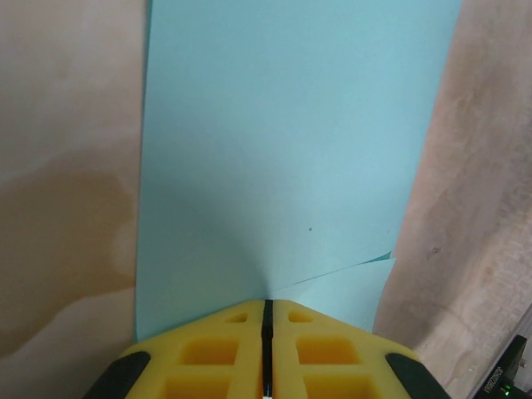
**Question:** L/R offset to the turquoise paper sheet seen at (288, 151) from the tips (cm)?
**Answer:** 0.5 cm right

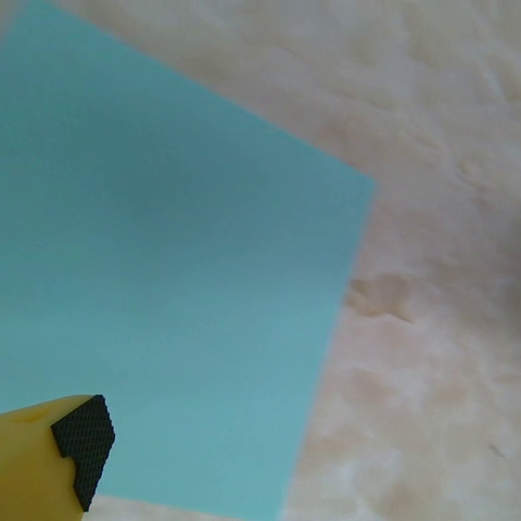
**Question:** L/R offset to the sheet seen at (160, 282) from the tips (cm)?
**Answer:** 7.3 cm left

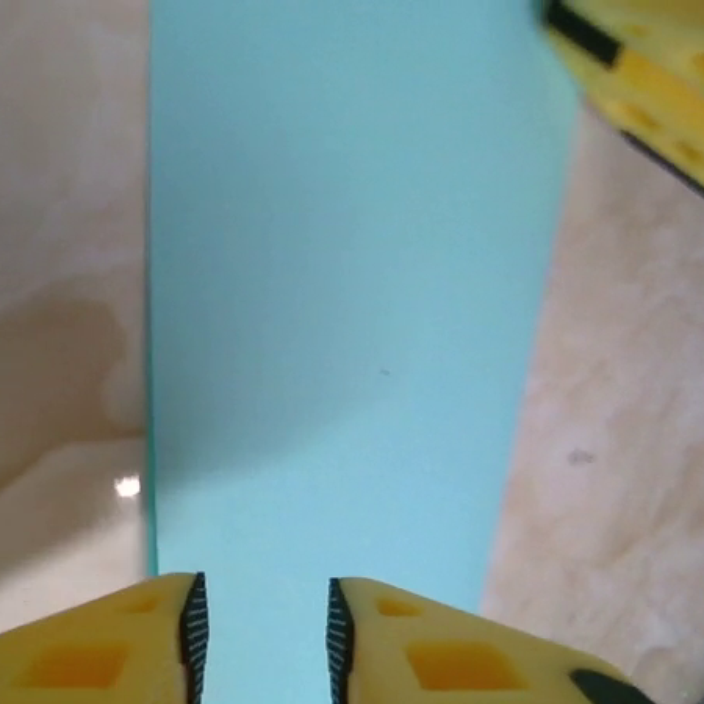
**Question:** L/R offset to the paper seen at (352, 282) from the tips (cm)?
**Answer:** 1.6 cm right

